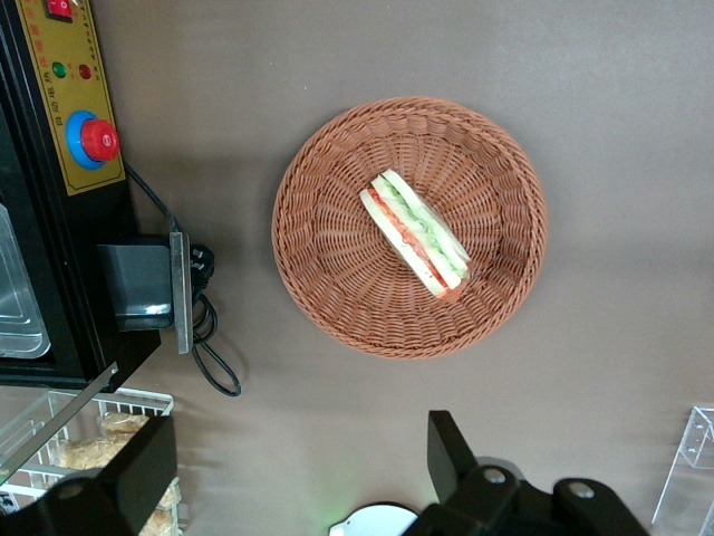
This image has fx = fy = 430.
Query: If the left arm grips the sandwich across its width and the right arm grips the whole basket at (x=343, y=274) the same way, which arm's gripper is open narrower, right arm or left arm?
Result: left arm
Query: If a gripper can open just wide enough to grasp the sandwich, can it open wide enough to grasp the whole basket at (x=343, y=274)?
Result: no
